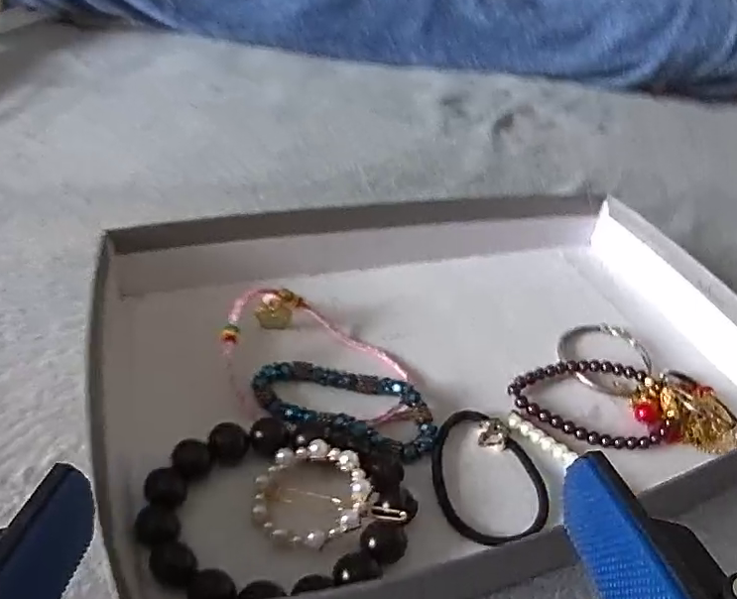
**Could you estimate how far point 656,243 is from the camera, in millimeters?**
Roughly 323 mm from the viewpoint.

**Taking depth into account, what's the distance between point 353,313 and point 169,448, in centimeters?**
Estimated: 11.3 cm.

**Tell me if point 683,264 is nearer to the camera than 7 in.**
no

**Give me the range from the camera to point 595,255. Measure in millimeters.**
358 mm from the camera.

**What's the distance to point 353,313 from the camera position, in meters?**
Depth: 0.285 m.

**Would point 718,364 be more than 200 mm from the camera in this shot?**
yes

